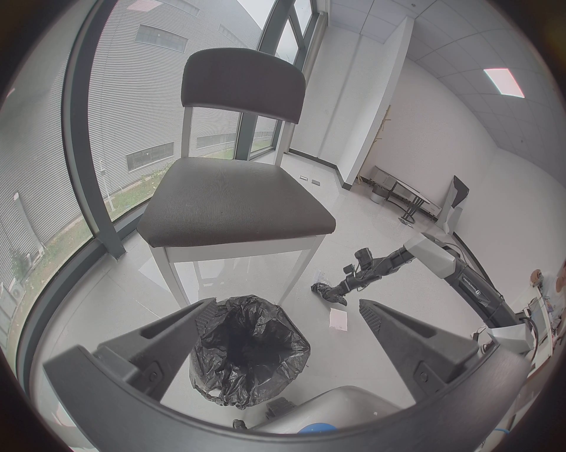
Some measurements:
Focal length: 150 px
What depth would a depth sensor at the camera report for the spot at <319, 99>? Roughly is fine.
91 inches
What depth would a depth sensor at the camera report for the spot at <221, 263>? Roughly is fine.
26 inches
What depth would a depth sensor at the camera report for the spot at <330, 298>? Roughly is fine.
24 inches
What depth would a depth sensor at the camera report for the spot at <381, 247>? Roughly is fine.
45 inches
